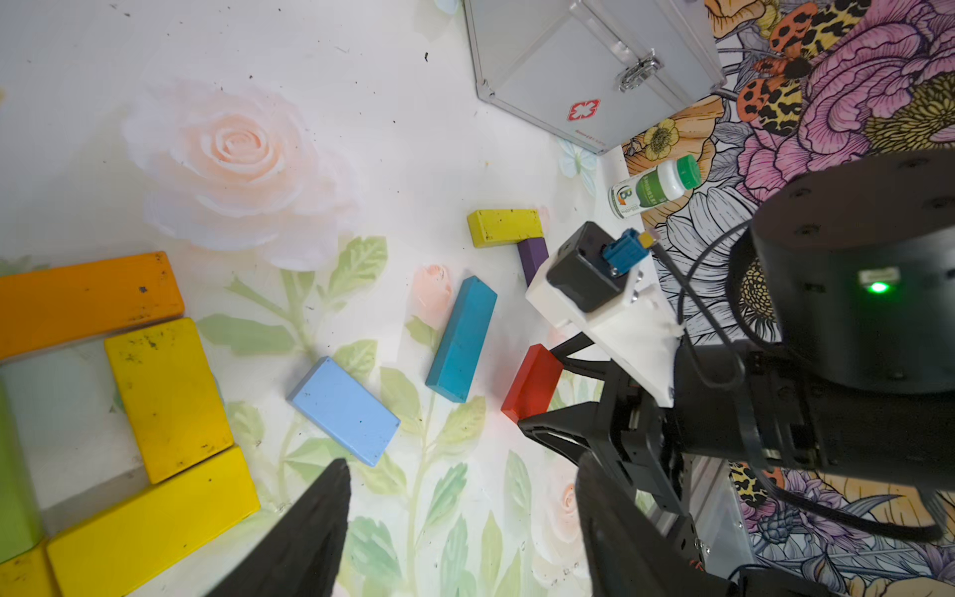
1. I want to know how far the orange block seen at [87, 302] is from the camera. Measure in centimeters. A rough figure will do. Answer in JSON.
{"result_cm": 14}
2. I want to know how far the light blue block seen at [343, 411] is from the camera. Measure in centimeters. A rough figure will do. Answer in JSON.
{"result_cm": 19}
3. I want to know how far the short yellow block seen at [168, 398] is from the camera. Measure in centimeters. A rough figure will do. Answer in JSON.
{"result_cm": 15}
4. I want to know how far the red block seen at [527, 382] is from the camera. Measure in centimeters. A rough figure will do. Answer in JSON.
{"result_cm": 26}
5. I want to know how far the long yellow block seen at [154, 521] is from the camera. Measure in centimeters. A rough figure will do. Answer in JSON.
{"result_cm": 13}
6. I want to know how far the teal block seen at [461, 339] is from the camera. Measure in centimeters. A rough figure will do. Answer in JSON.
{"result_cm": 25}
